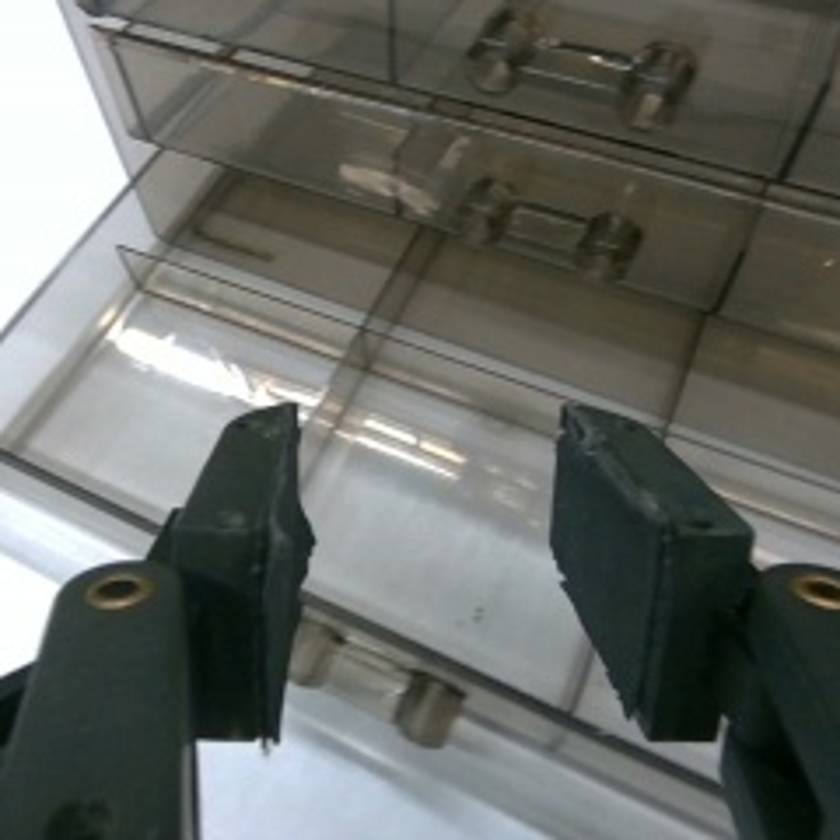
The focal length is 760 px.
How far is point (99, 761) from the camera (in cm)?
5.0
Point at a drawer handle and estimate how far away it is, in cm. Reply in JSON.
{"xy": [512, 54], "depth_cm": 12.3}
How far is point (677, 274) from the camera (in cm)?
14.9
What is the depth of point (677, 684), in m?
0.073
